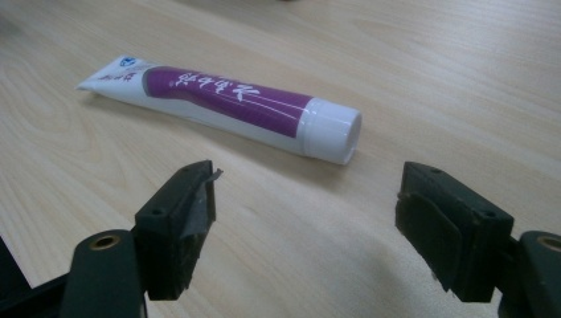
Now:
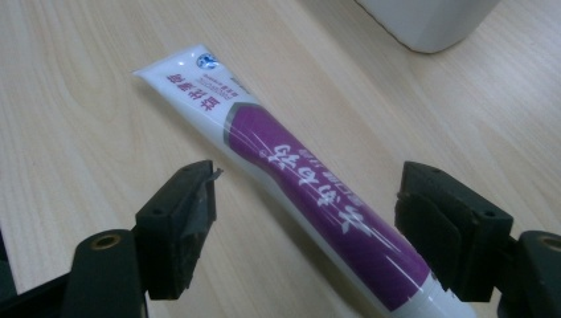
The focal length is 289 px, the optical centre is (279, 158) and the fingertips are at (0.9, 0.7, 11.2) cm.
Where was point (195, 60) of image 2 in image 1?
[118, 63]
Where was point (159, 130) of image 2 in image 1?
[106, 121]
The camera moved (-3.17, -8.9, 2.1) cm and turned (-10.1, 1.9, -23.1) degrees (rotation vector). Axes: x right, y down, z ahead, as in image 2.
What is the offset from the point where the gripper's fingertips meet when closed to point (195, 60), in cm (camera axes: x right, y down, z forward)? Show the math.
In image 1: (118, 63)
Lens distortion: small
With the camera's turn undone = (118, 63) rotated by (10.1, -1.9, 23.1) degrees = (156, -65)
Disparity in y = -65 - 60 = -125 px
Pixels from centre = -65 - 158 = -223 px
Depth = (focal length * move down - pixels from centre * move ahead) / disparity = (289 * (-8.9) - (-223) * 2.1) / (-125) = (-2572.1 - (-468.3)) / (-125) = -2103.8 / (-125) = 16.8 cm
Right of the camera ≈ -5.0 cm
Down from the camera ≈ -5.8 cm
From the fingertips = (right, down, depth) - fingertips = (-5.0, -5.8, 16.8) - (0.9, 0.7, 11.2) = (-5.9, -6.5, 5.6) cm
Between the fingers? no
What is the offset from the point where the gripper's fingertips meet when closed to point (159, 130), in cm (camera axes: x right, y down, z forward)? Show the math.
In image 1: (106, 121)
Lens distortion: small
With the camera's turn undone = (106, 121) rotated by (10.1, -1.9, 23.1) degrees = (123, -6)
Disparity in y = -6 - 130 = -136 px
Pixels from centre = -6 - 158 = -164 px
Depth = (focal length * move down - pixels from centre * move ahead) / disparity = (289 * (-8.9) - (-164) * 2.1) / (-136) = (-2572.1 - (-344.4)) / (-136) = -2227.7 / (-136) = 16.4 cm
Right of the camera = (x - centre x) * depth / focal length = (159 - 279) * 16.4 / 289 = -6.8 cm
Down from the camera = (y - centre y) * depth / focal length = (130 - 158) * 16.4 / 289 = -1.6 cm
From the fingertips = (right, down, depth) - fingertips = (-6.8, -1.6, 16.4) - (0.9, 0.7, 11.2) = (-7.7, -2.3, 5.2) cm
Between the fingers? no
